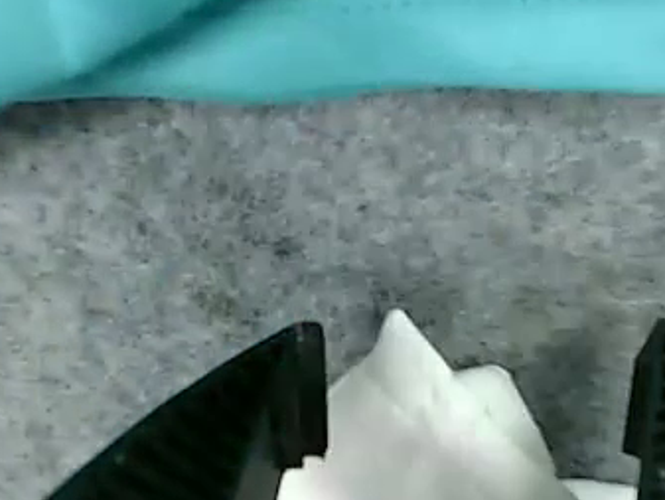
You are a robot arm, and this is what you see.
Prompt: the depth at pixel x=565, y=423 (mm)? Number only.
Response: 151

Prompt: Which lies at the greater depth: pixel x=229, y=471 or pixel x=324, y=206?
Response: pixel x=324, y=206

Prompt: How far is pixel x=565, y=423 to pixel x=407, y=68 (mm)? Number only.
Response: 69

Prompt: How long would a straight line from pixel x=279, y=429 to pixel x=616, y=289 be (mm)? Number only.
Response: 56

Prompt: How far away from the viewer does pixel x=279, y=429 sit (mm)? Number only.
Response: 118

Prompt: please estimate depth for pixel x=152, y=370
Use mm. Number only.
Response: 150

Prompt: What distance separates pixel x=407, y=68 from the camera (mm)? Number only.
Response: 118

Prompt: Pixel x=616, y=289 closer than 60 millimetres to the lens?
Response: No.

